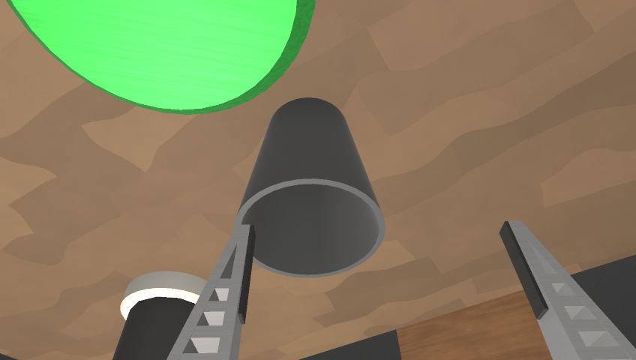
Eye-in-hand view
Measured in 3D, the distance from point (274, 165) to the cup @ (310, 212) is 6.4 cm.
Out of point (427, 37) and point (91, 304), the one further from the camera is point (91, 304).
Point (66, 242) appears at a camera distance of 31.6 cm.
The cup @ (310, 212) appears at a camera distance of 23.6 cm.
Point (89, 247) appears at a camera distance of 32.1 cm.
A straight line from point (89, 247) to point (580, 100) would be 37.2 cm long.
In camera coordinates, point (161, 137) has a depth of 25.0 cm.
